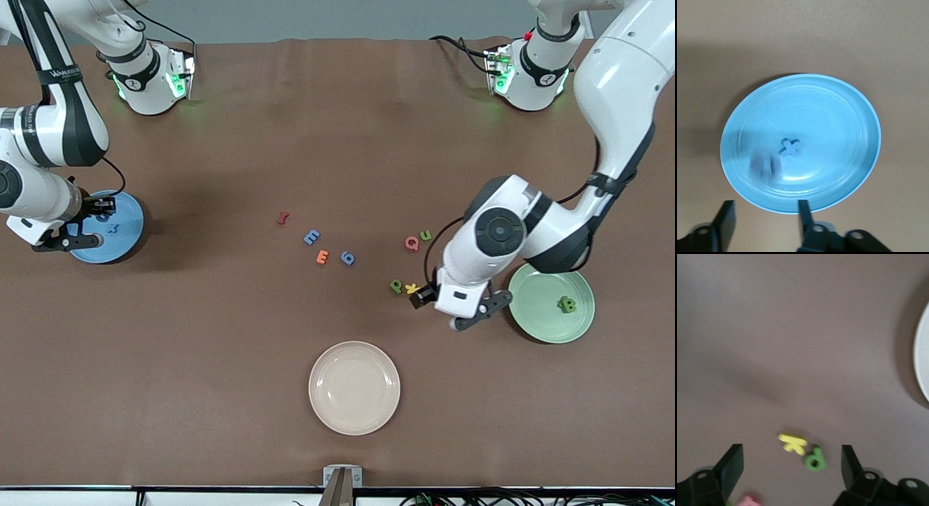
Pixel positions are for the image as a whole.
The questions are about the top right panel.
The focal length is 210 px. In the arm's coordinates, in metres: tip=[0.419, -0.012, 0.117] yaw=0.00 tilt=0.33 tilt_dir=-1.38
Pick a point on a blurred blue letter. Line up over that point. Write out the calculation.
Blurred blue letter: pixel (790, 148)
Where the gripper would land: (763, 141)
Error right in the image ≈ 0.033 m
Error up in the image ≈ -0.009 m
Image right, in the arm's axes = (cos(yaw), sin(yaw)) = (cos(0.00), sin(0.00)) = (1.000, 0.000)
Image up, in the arm's axes = (-sin(yaw), cos(yaw)) = (0.000, 1.000)
Move = error right · image right + error up · image up = 0.033 · (1.000, 0.000) + (-0.009) · (0.000, 1.000) = (0.033, -0.009) m
Target = tip + move = (0.419, -0.012) + (0.033, -0.009) = (0.452, -0.021) m
Distance to move = √(0.033² + (-0.009)²) = 0.034 m
Lined up to begin with (within 0.02 m)? 0.034 ≥ 0.02, so no
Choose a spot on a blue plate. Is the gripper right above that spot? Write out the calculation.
Blue plate: pixel (845, 116)
Where the gripper would land: (763, 141)
Error right in the image ≈ 0.100 m
Error up in the image ≈ 0.030 m
Image right, in the arm's axes = (cos(yaw), sin(yaw)) = (cos(0.00), sin(0.00)) = (1.000, 0.000)
Image up, in the arm's axes = (-sin(yaw), cos(yaw)) = (0.000, 1.000)
Move = error right · image right + error up · image up = 0.100 · (1.000, 0.000) + 0.030 · (0.000, 1.000) = (0.100, 0.030) m
Target = tip + move = (0.419, -0.012) + (0.100, 0.030) = (0.519, 0.018) m
Distance to move = √(0.100² + 0.030²) = 0.104 m
Lined up (within 0.02 m)? 0.104 ≥ 0.02, so no
